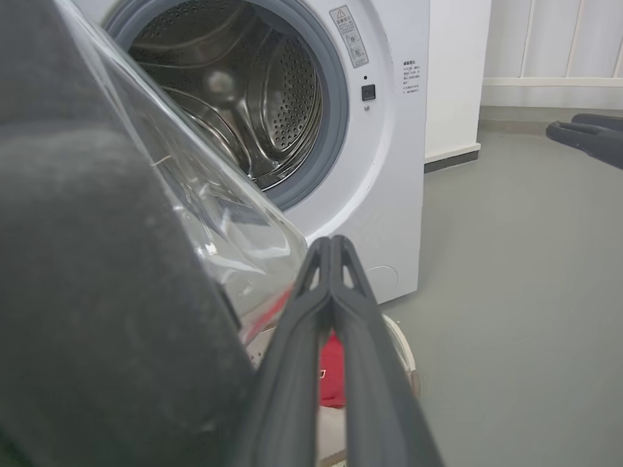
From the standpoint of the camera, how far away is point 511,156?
125.2 centimetres

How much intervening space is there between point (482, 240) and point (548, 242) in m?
0.171

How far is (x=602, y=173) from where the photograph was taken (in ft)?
3.390

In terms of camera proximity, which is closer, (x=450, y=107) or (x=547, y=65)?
(x=450, y=107)

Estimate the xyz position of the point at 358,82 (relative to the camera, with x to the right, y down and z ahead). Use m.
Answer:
(0.069, -0.227, 0.473)

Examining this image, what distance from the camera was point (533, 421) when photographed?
489mm

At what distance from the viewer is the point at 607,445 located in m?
0.437

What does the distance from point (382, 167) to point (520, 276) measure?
48.3 centimetres

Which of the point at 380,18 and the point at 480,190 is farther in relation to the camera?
the point at 480,190

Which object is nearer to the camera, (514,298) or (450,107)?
(514,298)

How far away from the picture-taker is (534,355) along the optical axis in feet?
1.894

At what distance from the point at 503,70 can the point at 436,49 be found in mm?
732

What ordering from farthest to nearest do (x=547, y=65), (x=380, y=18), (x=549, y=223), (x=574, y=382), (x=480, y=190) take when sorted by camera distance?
1. (x=547, y=65)
2. (x=480, y=190)
3. (x=549, y=223)
4. (x=574, y=382)
5. (x=380, y=18)

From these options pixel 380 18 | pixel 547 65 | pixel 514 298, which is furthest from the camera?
pixel 547 65

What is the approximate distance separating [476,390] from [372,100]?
1.739 ft

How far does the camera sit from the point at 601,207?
88.9cm

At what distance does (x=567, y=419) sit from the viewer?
479mm

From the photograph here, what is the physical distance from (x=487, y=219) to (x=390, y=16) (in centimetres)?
71.4

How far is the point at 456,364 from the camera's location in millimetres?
595

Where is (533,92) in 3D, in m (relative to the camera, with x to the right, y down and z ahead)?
(1.137, -0.729, 1.513)

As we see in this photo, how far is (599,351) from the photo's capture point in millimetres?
551

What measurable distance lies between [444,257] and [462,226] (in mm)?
163

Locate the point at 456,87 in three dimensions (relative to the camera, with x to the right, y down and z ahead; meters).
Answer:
(0.527, -0.534, 1.113)
